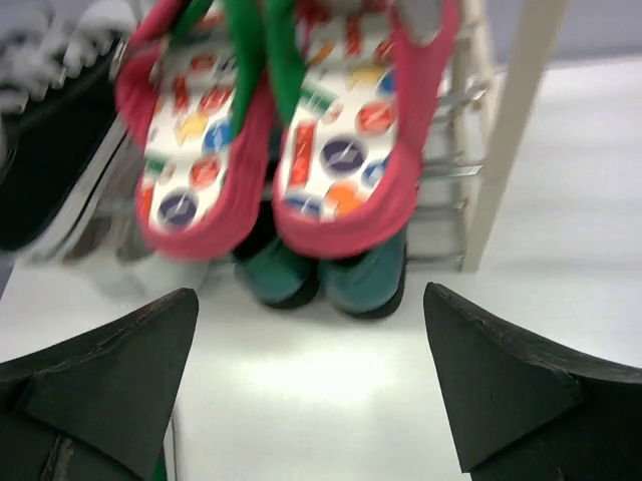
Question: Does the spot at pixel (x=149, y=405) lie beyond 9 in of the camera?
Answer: no

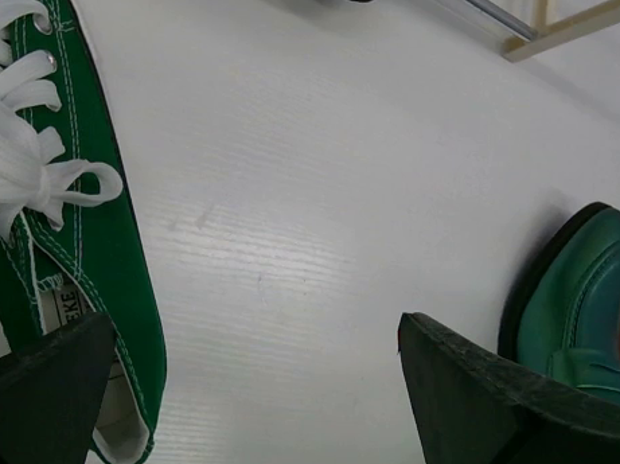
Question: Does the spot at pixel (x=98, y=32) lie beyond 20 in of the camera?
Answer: no

